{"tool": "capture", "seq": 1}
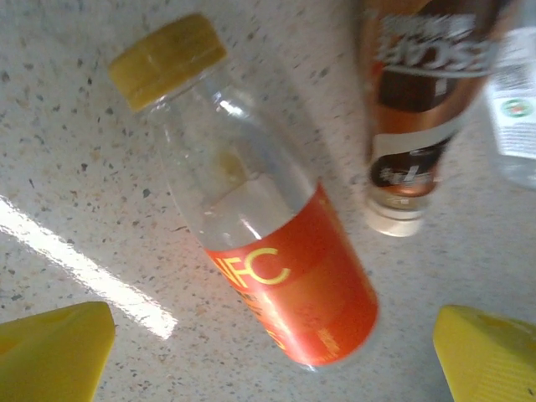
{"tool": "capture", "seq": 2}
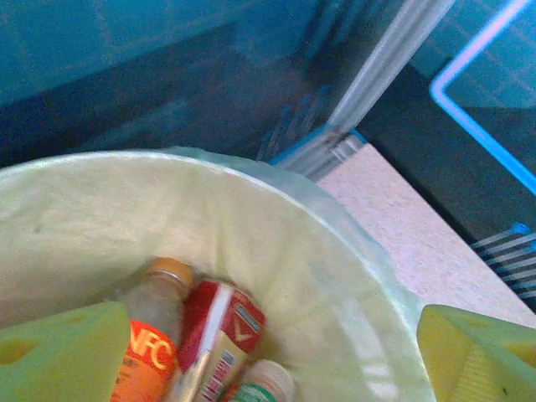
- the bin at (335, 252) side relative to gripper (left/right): Right
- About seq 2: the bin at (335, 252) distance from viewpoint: 0.17 m
